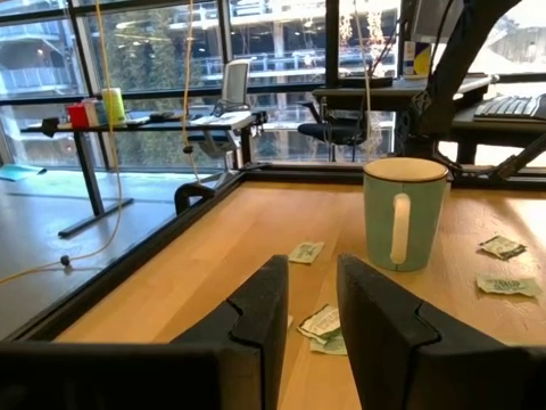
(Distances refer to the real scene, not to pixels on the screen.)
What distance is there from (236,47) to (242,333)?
3.28 meters

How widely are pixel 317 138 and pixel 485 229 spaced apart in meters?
2.21

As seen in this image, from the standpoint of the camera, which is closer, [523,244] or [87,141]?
[523,244]

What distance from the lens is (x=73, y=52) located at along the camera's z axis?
11.386ft

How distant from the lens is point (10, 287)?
2087 millimetres

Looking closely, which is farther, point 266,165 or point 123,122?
point 123,122

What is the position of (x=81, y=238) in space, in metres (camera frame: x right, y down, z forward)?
(-1.374, 0.241, 2.644)

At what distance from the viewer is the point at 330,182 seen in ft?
2.57

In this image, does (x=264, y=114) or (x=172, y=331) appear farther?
(x=264, y=114)

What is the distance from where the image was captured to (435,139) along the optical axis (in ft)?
2.26

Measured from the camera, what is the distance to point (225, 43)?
3021 mm

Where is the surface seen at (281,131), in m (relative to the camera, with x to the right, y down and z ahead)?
(0.074, -0.626, 3.156)

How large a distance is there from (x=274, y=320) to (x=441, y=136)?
27.43 inches

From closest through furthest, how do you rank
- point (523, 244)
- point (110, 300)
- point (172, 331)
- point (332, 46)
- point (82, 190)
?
point (172, 331)
point (110, 300)
point (523, 244)
point (332, 46)
point (82, 190)

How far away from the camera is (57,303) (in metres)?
0.40

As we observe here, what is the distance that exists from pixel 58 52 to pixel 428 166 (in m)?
4.05

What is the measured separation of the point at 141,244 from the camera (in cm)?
52.7

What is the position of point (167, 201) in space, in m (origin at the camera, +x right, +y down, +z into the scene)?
(-0.925, -0.034, 3.253)

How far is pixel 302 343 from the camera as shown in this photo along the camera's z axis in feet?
1.10

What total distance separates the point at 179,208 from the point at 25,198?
11.842 ft

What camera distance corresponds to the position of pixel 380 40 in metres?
2.45

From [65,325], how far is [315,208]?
41.6 cm

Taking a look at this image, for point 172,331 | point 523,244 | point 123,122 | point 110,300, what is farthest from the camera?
point 123,122
